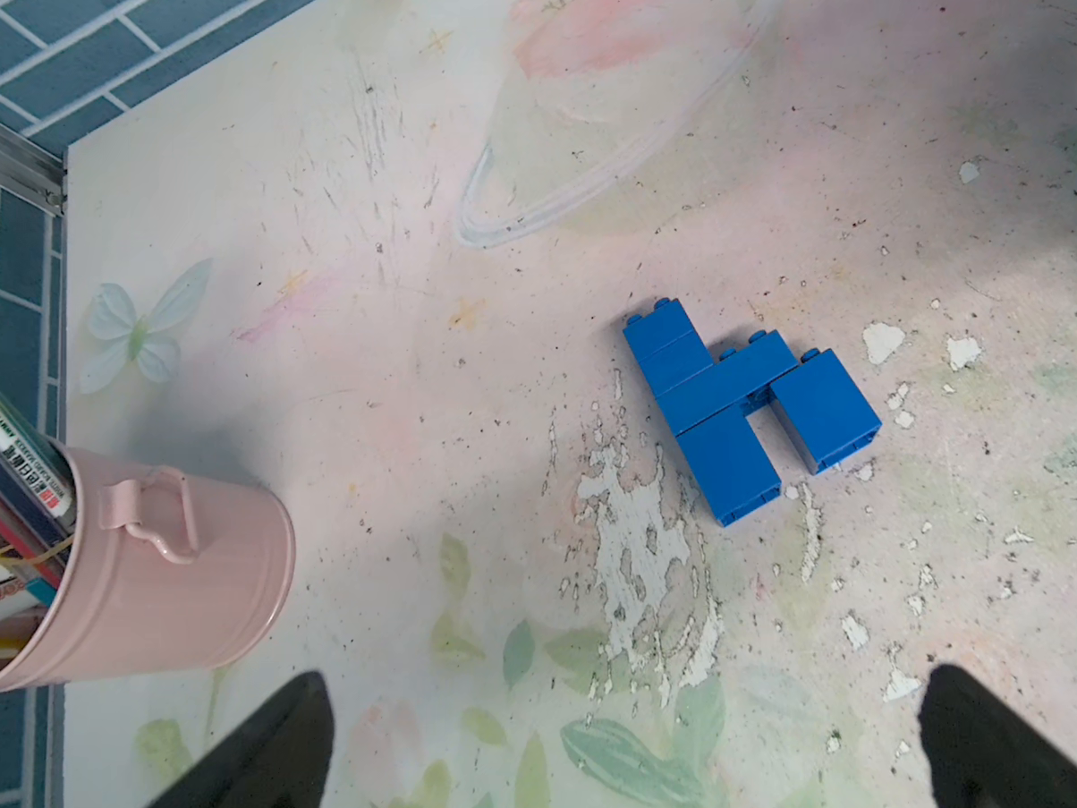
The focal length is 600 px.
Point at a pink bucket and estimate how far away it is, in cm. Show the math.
Location: (172, 597)
Edges: (74, 449), (105, 678)
Size in the image = √((105 - 74)² + (678 - 449)²) = 231 px
Physical size ≈ 9.5 cm
Distance from the camera = focal length × physical size / size in the image = 600 × 9.5 / 231 = 24.7 cm
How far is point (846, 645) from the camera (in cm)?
25.5
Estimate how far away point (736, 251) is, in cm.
32.9
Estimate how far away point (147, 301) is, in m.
0.427
